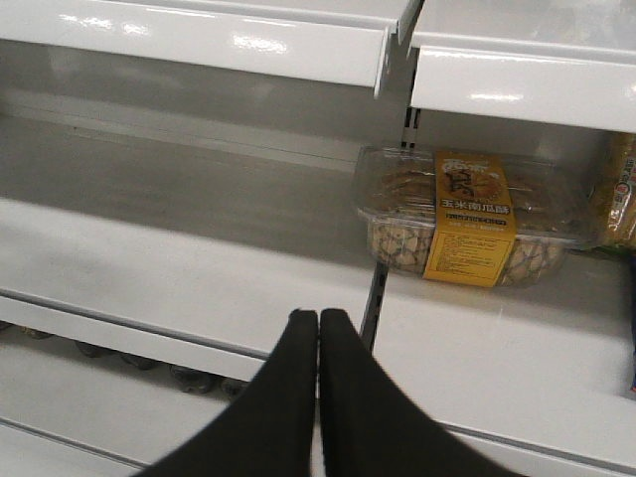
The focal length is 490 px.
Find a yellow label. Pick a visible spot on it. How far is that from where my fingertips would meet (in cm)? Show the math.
Where the fingertips would meet: pixel (319, 343), depth ~ 12.0 cm
Yellow label: pixel (475, 231), depth ~ 46.1 cm
Ahead = object depth - fingertip depth = 46.1 - 12.0 = 34.1 cm
Right of the fingertips ~ 14.6 cm
Down from the fingertips ~ -2.0 cm
Distance = sqrt(ahead**2 + right**2 + down**2) = sqrt(34.1**2 + 14.6**2 + (-2.0)**2) = 37.1 cm
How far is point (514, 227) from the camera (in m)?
0.460
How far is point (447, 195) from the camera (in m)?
0.497
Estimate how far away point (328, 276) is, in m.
0.537
